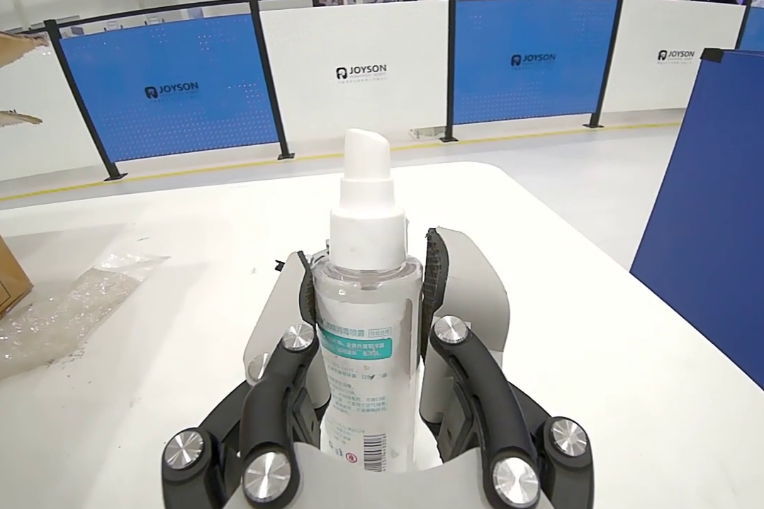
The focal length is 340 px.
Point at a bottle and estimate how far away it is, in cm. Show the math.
Position in the image: (368, 280)
Endpoints: (316, 298), (419, 302)
Size in the image = √((419 - 316)² + (302 - 298)²) = 103 px
Actual size ≈ 3.3 cm
Depth = focal length × actual size / size in the image = 340 × 3.3 / 103 = 10.9 cm
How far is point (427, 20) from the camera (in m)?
2.51
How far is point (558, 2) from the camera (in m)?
2.64
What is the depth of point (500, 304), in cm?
10.0
